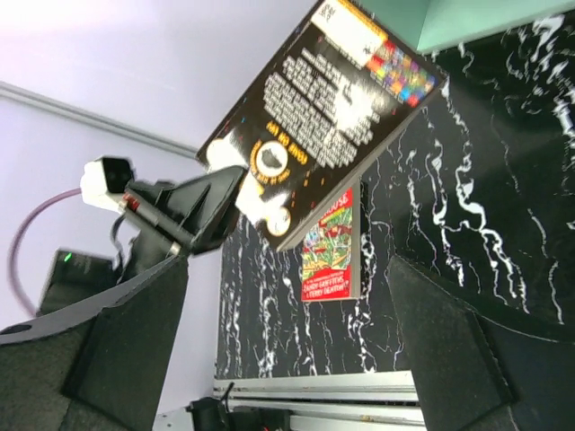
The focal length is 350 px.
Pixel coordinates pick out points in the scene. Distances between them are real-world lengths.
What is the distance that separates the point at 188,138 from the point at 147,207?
2.711 feet

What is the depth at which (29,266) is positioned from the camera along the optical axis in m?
0.80

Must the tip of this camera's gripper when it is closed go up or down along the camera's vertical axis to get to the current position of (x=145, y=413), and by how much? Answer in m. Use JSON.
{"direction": "down", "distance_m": 0.040}

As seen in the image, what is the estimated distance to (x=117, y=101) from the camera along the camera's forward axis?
37.06 inches

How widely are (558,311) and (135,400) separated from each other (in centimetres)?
37.2

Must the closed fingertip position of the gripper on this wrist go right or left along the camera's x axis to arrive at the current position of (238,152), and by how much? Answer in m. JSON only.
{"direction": "left", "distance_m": 0.048}

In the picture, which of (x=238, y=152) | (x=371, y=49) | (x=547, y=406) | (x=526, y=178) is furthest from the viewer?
(x=526, y=178)

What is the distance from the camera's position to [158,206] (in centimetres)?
34.8

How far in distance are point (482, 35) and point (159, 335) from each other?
52.9 cm

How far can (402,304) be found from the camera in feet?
0.42

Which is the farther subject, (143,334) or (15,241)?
(15,241)

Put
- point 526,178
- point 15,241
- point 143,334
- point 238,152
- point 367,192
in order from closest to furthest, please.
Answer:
point 143,334 → point 238,152 → point 526,178 → point 367,192 → point 15,241

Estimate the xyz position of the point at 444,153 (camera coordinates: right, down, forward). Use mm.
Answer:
(204, -88, 466)

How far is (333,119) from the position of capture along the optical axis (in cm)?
30.0

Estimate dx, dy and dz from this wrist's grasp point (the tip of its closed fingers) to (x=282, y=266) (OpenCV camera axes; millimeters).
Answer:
(-16, 78, 580)

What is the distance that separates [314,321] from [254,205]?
1.140 feet

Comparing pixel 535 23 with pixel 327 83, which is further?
pixel 535 23

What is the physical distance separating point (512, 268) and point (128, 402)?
387mm

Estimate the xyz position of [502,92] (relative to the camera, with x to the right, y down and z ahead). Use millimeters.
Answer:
(253, -152, 417)

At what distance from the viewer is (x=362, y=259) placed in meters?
0.55

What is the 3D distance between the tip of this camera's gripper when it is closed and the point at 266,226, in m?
0.17

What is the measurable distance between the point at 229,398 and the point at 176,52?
31.51 inches

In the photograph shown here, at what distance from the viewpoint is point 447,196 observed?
44.8 centimetres

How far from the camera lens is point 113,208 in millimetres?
370

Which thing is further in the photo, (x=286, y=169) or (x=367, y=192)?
(x=367, y=192)

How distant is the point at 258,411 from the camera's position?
65.5cm

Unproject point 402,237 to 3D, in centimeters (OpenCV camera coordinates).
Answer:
(15.6, 2.5, 49.4)
